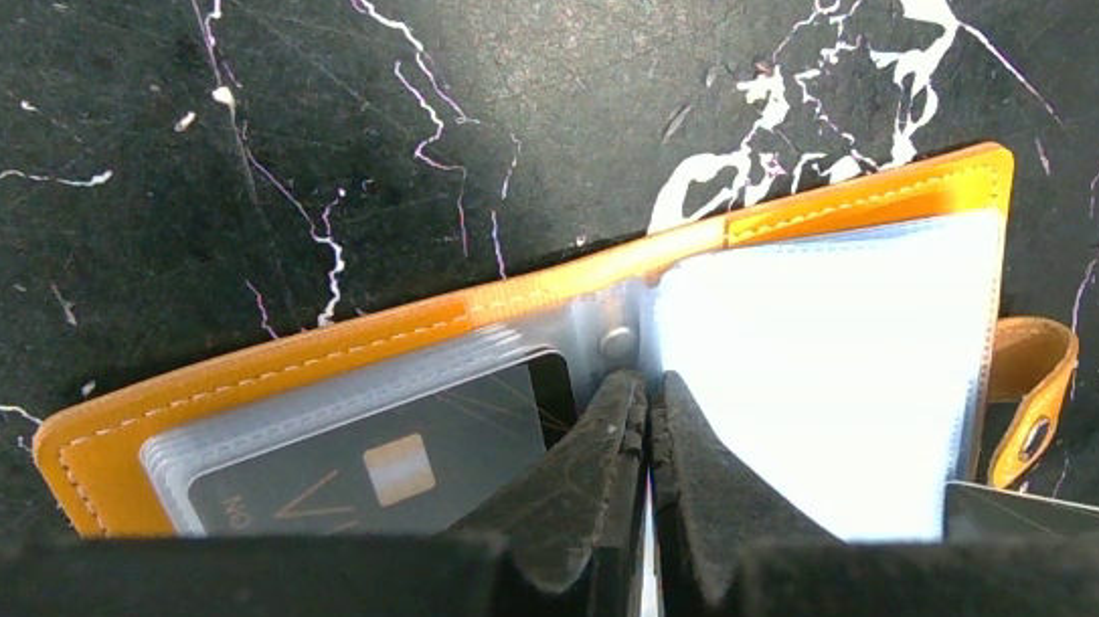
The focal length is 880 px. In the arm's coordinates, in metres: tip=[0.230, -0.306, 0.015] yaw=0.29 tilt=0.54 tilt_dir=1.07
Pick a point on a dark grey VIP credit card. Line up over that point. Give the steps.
Dark grey VIP credit card: at (397, 470)
Spot straight below the gripper: (637, 375)
Error right in the picture ≈ -0.042 m
Error up in the picture ≈ -0.003 m
Picture right, in the arm's axes = (cos(yaw), sin(yaw)) = (cos(0.29), sin(0.29)) = (0.958, 0.286)
Picture up, in the arm's axes = (-sin(yaw), cos(yaw)) = (-0.286, 0.958)
Move = error right · picture right + error up · picture up = -0.042 · (0.958, 0.286) + (-0.003) · (-0.286, 0.958) = (-0.039, -0.015) m
Target = tip + move = (0.230, -0.306) + (-0.039, -0.015) = (0.191, -0.321) m
Distance to move = √((-0.039)² + (-0.015)²) = 0.042 m
Lined up before moving (within 0.02 m)? 0.042 ≥ 0.02, so no
